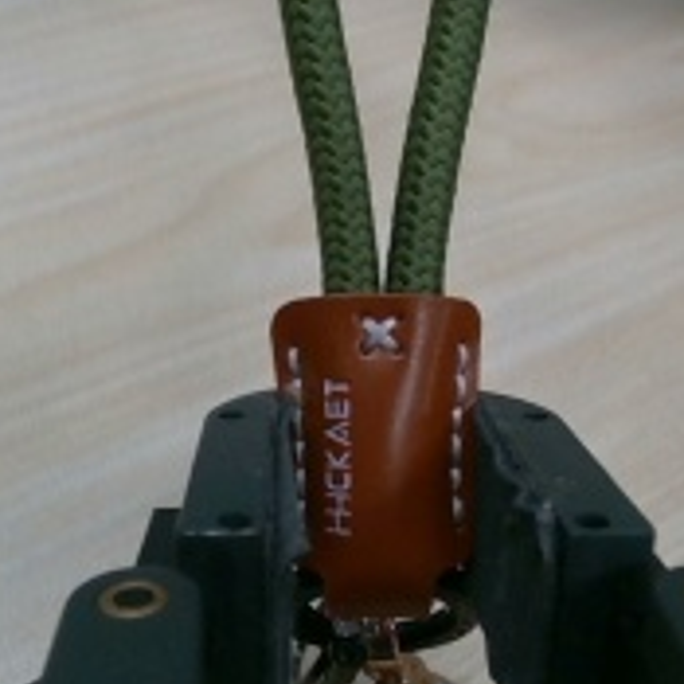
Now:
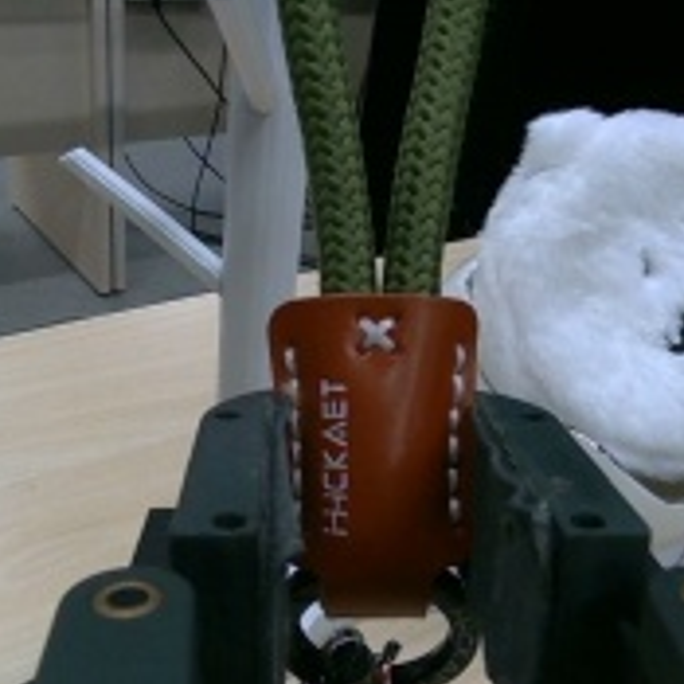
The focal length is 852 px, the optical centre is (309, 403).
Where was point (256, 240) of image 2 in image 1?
out of view
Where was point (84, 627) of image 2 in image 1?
on the gripper
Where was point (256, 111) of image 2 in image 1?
out of view
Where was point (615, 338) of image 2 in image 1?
out of view
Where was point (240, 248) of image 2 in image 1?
out of view
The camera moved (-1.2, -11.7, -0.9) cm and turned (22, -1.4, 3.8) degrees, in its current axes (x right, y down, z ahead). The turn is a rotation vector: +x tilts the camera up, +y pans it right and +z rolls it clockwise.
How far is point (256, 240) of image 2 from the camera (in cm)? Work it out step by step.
Match in image 1: out of view, so can't triangulate
Depth ~ 20.8 cm
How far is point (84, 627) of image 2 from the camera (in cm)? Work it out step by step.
Match in image 1: it moves with the camera, so can't triangulate
Depth ~ 6.7 cm
